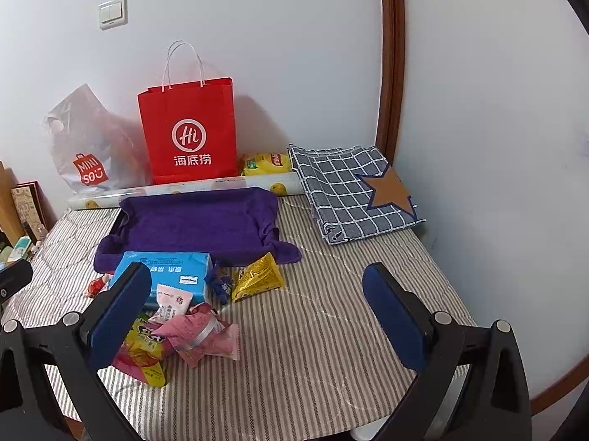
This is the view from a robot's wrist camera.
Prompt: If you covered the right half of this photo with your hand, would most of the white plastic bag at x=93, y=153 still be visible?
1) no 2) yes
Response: 2

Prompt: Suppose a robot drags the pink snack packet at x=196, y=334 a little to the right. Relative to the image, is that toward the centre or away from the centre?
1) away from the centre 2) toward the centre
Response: 2

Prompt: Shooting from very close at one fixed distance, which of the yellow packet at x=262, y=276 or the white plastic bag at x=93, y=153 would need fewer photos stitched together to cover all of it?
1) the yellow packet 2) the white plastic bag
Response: 1

